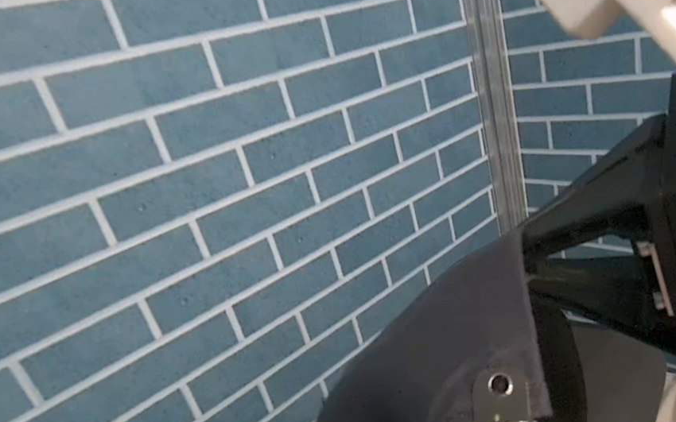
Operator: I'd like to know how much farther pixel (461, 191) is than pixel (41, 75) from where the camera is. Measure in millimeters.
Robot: Approx. 277 millimeters
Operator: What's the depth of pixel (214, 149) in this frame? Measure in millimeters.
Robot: Approx. 517 millimeters
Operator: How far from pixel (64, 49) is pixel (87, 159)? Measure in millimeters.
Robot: Approx. 72 millimeters
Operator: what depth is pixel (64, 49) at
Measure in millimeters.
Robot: Approx. 450 millimeters
